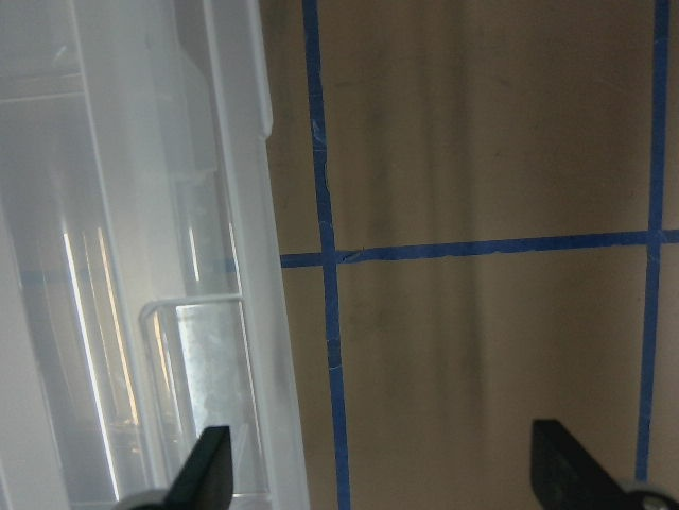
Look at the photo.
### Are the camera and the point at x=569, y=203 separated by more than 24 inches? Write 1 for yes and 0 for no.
0

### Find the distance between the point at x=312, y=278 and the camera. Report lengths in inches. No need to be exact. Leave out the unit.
14

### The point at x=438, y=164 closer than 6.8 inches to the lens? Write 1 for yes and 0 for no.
0

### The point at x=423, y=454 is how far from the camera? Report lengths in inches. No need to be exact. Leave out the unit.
15

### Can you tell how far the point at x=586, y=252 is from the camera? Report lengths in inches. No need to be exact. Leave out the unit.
14

